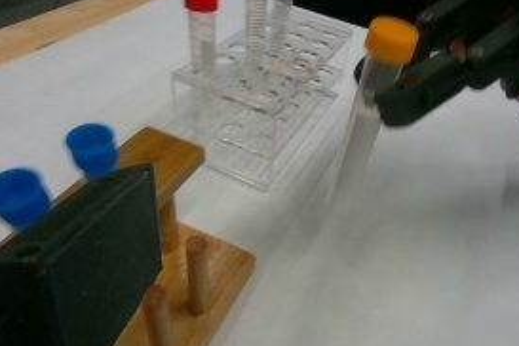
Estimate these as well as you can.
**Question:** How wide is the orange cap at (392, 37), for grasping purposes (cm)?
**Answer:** ~2.0 centimeters

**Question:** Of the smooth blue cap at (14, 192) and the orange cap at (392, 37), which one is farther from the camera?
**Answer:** The orange cap

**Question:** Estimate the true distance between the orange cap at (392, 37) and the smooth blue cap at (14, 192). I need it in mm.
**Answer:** ~144 millimeters

